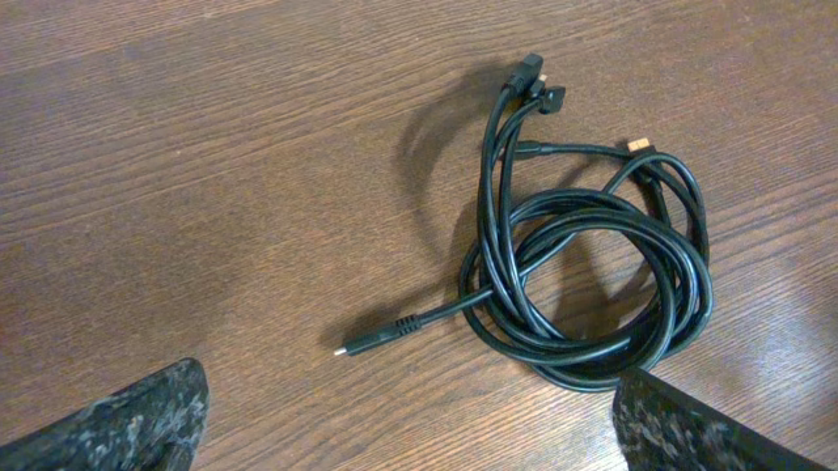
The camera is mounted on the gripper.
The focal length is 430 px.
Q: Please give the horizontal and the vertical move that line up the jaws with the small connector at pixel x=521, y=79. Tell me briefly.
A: Move the gripper 0.059 m to the right and 0.046 m up.
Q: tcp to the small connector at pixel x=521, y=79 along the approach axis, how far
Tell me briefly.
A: I'd say 0.189 m.
